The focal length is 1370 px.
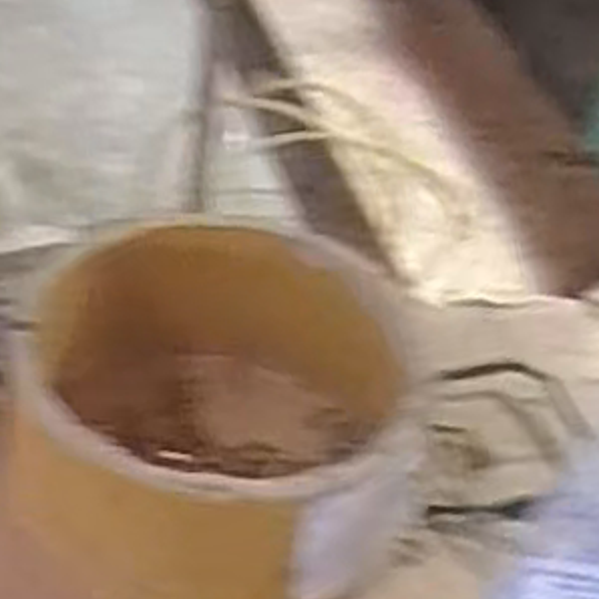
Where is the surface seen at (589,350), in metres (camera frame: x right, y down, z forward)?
(0.196, 0.034, 0.949)

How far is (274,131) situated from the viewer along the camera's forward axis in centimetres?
254.0

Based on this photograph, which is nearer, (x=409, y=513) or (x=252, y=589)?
(x=252, y=589)

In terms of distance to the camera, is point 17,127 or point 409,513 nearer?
point 409,513

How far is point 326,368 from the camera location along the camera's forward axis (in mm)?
858

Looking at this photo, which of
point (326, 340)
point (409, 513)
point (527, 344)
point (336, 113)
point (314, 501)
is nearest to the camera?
point (314, 501)

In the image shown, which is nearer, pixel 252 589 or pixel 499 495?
pixel 252 589

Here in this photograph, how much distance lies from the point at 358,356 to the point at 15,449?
223 mm

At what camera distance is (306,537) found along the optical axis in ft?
2.193

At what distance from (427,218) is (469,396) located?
1.512m

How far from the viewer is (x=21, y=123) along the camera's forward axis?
2528 mm

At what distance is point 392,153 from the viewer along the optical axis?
101.04 inches

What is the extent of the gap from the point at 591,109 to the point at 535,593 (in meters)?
2.230

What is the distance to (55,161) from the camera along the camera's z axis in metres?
2.563

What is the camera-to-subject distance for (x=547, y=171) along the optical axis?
271.9cm

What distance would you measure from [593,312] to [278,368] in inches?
9.60

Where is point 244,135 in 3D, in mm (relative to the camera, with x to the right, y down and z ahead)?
(-104, -310, 2585)

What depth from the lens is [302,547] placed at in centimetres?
67.3

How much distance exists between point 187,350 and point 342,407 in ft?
0.338

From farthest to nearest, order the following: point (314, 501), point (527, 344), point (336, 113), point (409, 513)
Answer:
point (336, 113)
point (527, 344)
point (409, 513)
point (314, 501)

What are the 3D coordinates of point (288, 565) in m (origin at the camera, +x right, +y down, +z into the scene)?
(-0.006, 0.130, 0.677)

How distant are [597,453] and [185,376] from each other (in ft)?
1.004

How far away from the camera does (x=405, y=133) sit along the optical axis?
8.286 feet
